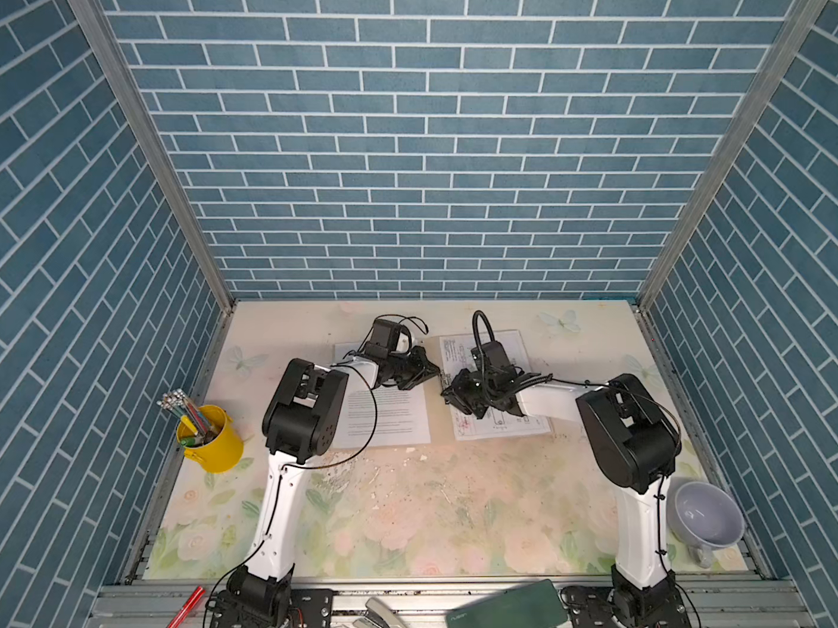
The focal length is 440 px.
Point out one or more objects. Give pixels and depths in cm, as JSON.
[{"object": "yellow pen cup", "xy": [218, 446], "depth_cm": 84.2}, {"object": "grey stapler", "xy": [379, 624], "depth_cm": 72.2}, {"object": "coloured pens bundle", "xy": [175, 402], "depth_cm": 82.7}, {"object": "lilac ceramic cup", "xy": [701, 518], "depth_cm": 85.7}]
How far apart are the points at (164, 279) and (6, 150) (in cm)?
40.0
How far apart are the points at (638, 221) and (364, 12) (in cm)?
76.5
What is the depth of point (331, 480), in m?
0.909
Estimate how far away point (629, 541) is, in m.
0.626
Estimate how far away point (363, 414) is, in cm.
99.5
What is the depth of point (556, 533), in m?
0.841
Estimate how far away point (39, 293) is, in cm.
65.1
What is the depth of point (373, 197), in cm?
103.7
